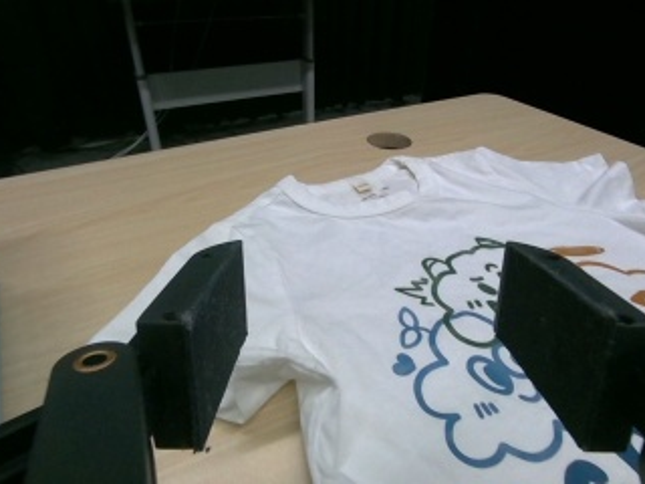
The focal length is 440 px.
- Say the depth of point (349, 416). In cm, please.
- The camera sees point (349, 416) at a depth of 20.5 centimeters.
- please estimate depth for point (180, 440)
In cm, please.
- Point (180, 440) sits 7.3 centimeters from the camera.
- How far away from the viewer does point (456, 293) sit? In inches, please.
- Measured from the camera, point (456, 293) is 10.8 inches away.
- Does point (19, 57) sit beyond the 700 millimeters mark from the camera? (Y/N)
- Y
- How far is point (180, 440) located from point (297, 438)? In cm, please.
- A string stretched from point (180, 440) to point (297, 438) would measure 13.8 centimeters.
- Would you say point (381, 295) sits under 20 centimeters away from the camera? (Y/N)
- N
